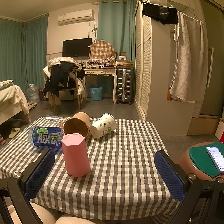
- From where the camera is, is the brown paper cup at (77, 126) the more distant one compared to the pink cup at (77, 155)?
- yes
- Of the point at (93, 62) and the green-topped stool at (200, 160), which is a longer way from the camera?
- the point at (93, 62)
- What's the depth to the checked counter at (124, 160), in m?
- approximately 0.315 m
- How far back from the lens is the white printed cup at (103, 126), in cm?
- approximately 40.6 cm
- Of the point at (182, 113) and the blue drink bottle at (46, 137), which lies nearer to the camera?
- the blue drink bottle at (46, 137)
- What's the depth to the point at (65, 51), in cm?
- approximately 247.7 cm
